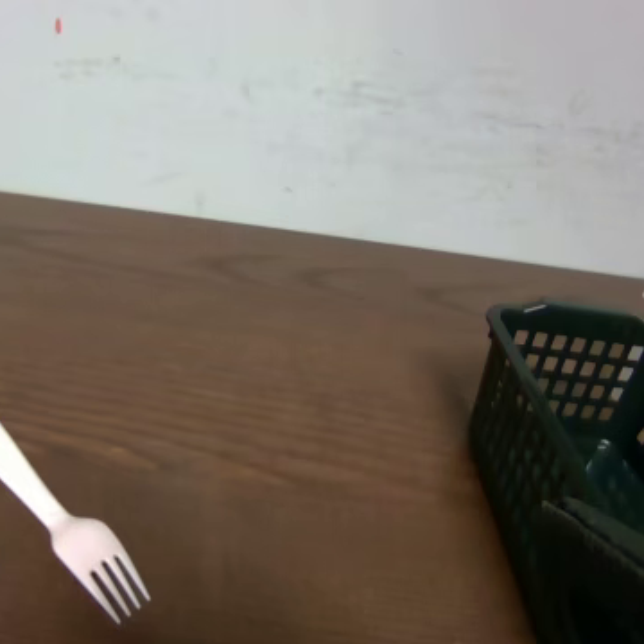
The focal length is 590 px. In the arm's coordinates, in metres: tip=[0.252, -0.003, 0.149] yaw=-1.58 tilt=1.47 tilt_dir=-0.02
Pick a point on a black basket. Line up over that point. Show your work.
Black basket: pixel (617, 424)
Where the gripper would land: below the picture
Error right in the picture ≈ 0.252 m
Error up in the picture ≈ 0.215 m
Picture right, in the arm's axes = (cos(yaw), sin(yaw)) = (cos(-1.58), sin(-1.58)) = (-0.009, -1.000)
Picture up, in the arm's axes = (-sin(yaw), cos(yaw)) = (1.000, -0.009)
Move = error right · picture right + error up · picture up = 0.252 · (-0.009, -1.000) + 0.215 · (1.000, -0.009) = (0.213, -0.254) m
Target = tip + move = (0.252, -0.003) + (0.213, -0.254) = (0.465, -0.257) m
Distance to move = √(0.213² + (-0.254)²) = 0.331 m
Lined up before the move (within 0.02 m)? 0.331 ≥ 0.02, so no
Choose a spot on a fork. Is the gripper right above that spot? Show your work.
Fork: pixel (92, 555)
Where the gripper would land: below the picture
Error right in the picture ≈ -0.051 m
Error up in the picture ≈ 0.105 m
Picture right, in the arm's axes = (cos(yaw), sin(yaw)) = (cos(-1.58), sin(-1.58)) = (-0.009, -1.000)
Picture up, in the arm's axes = (-sin(yaw), cos(yaw)) = (1.000, -0.009)
Move = error right · picture right + error up · picture up = -0.051 · (-0.009, -1.000) + 0.105 · (1.000, -0.009) = (0.105, 0.050) m
Target = tip + move = (0.252, -0.003) + (0.105, 0.050) = (0.357, 0.047) m
Distance to move = √(0.105² + 0.050²) = 0.116 m
Lined up (within 0.02 m)? 0.116 ≥ 0.02, so no
